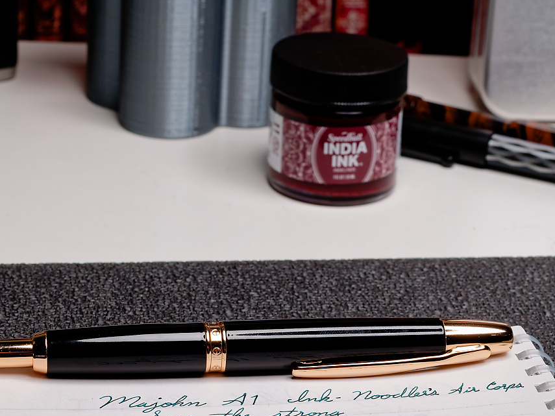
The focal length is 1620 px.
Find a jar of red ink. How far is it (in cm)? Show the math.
Pixel: (335, 117)
Edge pixels: (327, 204), (342, 34)
Size in the image = sqrt((342 - 327)^2 + (204 - 34)^2) = 171 px
Real size: about 5.6 cm
Distance = focal length * real size / size in the image = 1620 * 5.6 / 171 = 53.1 cm
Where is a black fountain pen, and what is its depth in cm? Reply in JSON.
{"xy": [244, 346], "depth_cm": 42.9}
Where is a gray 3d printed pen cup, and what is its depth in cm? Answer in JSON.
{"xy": [171, 52], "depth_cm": 57.2}
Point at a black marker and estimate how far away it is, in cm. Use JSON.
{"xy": [548, 164], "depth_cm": 56.0}
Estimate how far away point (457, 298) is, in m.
0.477
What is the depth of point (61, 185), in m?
0.551
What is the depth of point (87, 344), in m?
0.426
